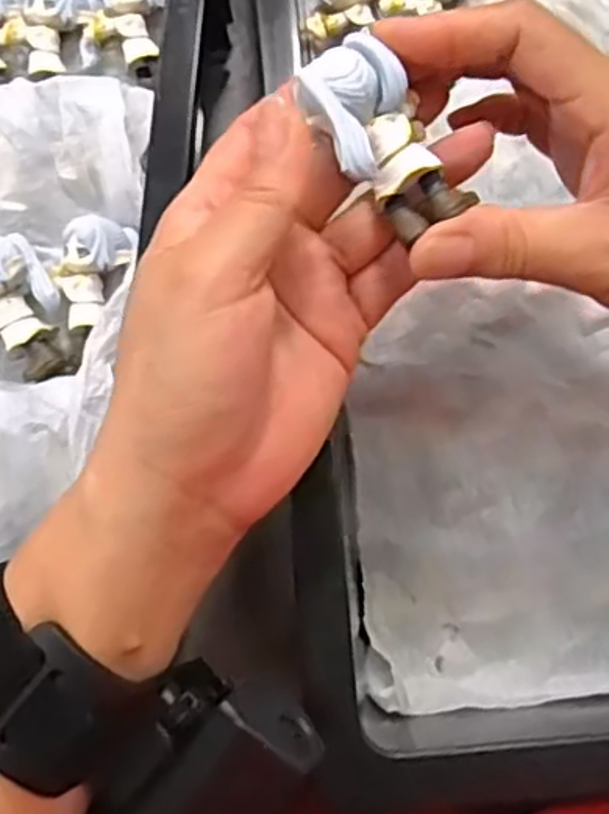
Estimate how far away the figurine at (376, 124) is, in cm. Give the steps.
Endpoints: (330, 47), (437, 224)
Physical size ≈ 5.9 cm
Size in pixels = √((437 - 330)² + (224 - 47)²) = 207 px
Focal length ≈ 880 px
Depth = focal length × physical size / size in pixels = 880 × 5.9 / 207 = 25.1 cm
